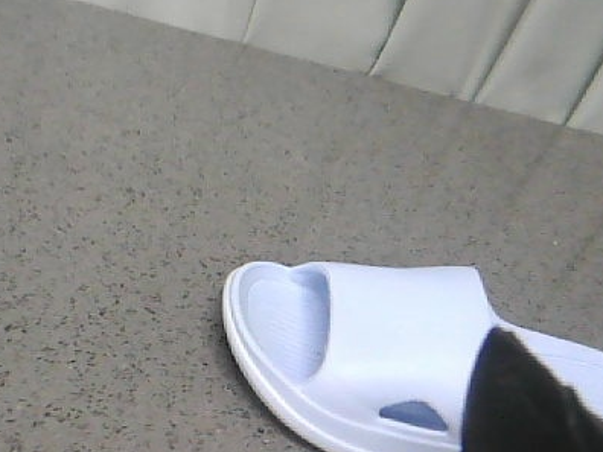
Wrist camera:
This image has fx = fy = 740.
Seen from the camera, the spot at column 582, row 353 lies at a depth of 40.6 centimeters.
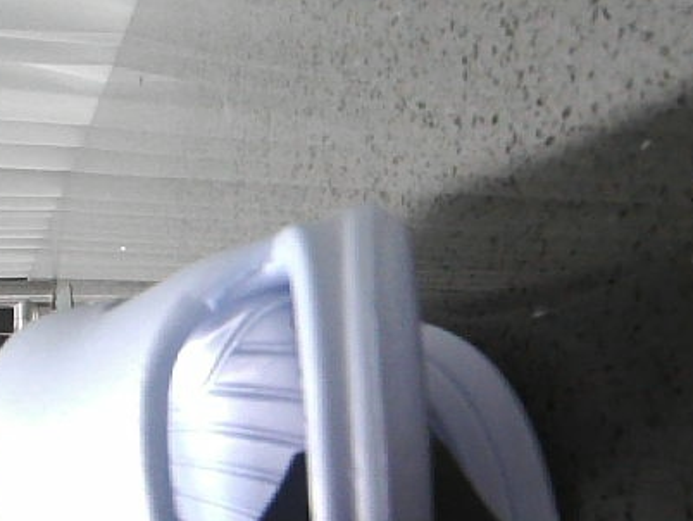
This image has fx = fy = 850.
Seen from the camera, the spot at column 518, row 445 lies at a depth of 17.4 centimeters.
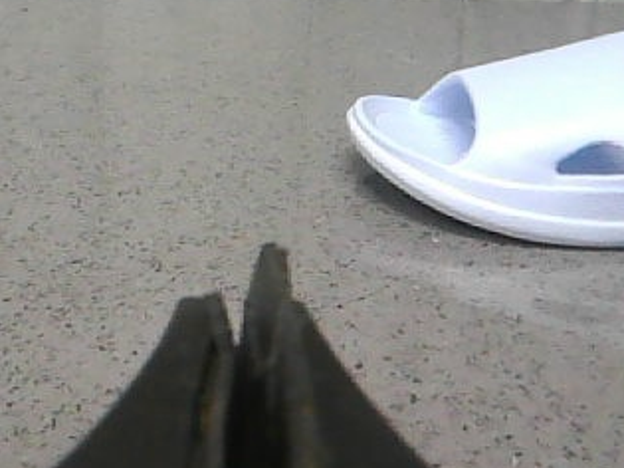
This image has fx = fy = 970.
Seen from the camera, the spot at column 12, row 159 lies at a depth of 42.0 centimeters.
